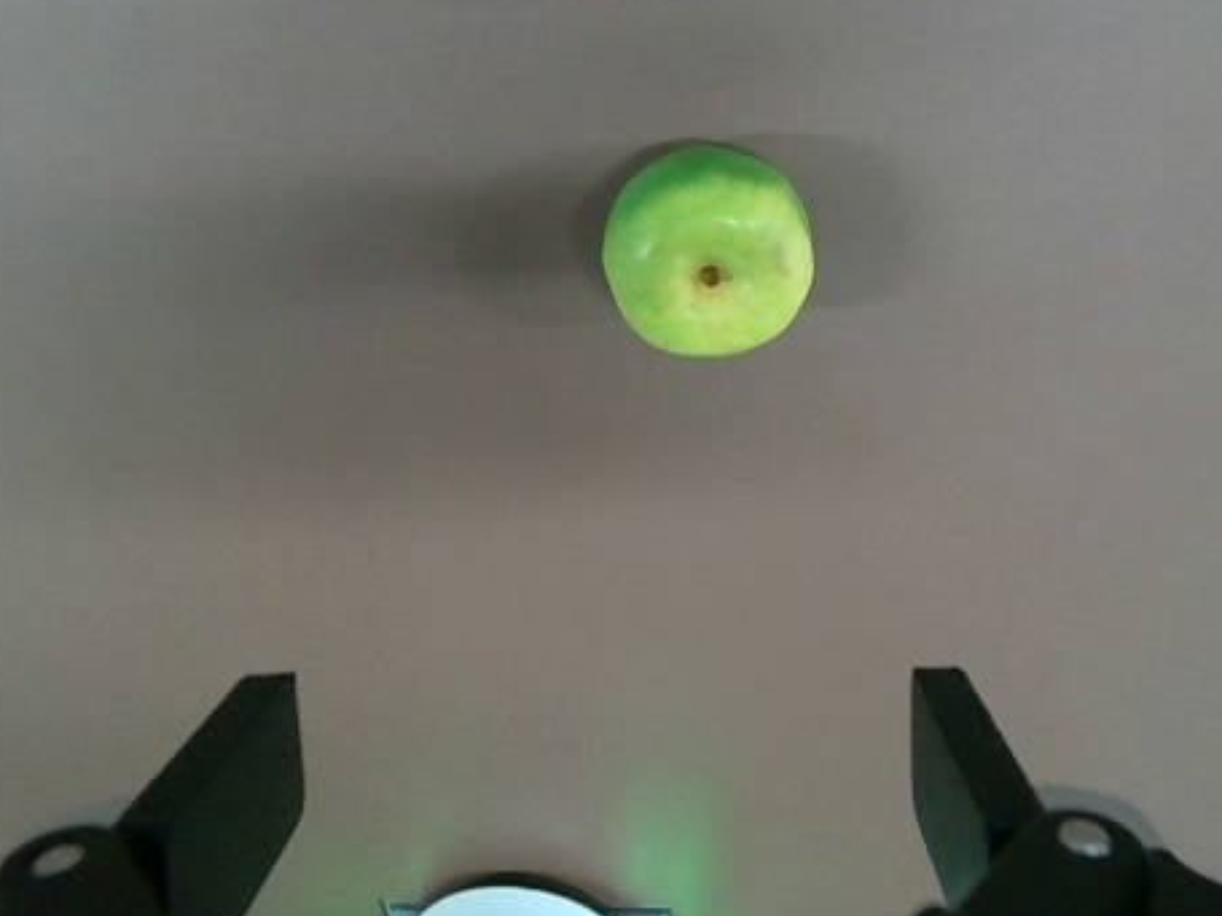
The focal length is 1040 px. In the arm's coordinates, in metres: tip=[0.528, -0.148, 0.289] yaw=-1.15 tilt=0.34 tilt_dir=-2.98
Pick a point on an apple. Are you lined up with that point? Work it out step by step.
Apple: pixel (713, 248)
Spot straight below the gripper: (697, 191)
Offset right in the image ≈ 0.006 m
Offset up in the image ≈ -0.020 m
Image right, in the arm's axes = (cos(yaw), sin(yaw)) = (cos(-1.15), sin(-1.15)) = (0.408, -0.913)
Image up, in the arm's axes = (-sin(yaw), cos(yaw)) = (0.913, 0.408)
Move = offset right · image right + offset up · image up = 0.006 · (0.408, -0.913) + (-0.020) · (0.913, 0.408) = (-0.016, -0.014) m
Target = tip + move = (0.528, -0.148) + (-0.016, -0.014) = (0.512, -0.162) m
Distance to move = √((-0.016)² + (-0.014)²) = 0.021 m
Lined up (within 0.02 m)? 0.021 ≥ 0.02, so no
